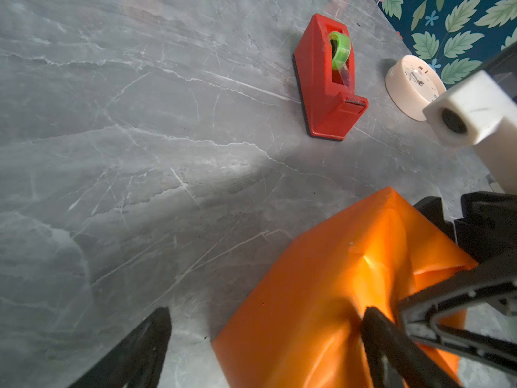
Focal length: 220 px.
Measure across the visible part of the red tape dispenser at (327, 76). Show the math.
True size ≈ 7.9 cm
Edges: (298, 83), (354, 71)
Size in the image = √((354 − 298)² + (83 − 71)²) = 57 px
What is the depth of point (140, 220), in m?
0.198
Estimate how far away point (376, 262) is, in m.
0.112
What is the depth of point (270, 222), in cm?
24.4
